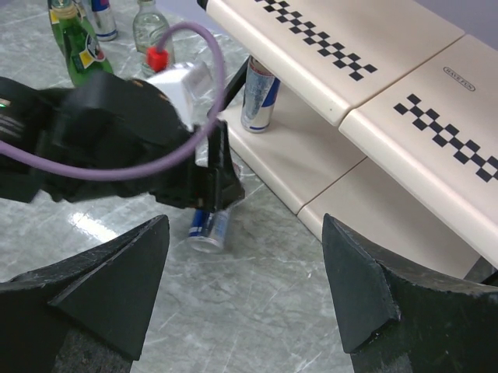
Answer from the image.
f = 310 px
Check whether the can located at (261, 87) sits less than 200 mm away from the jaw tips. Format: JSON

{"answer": false}

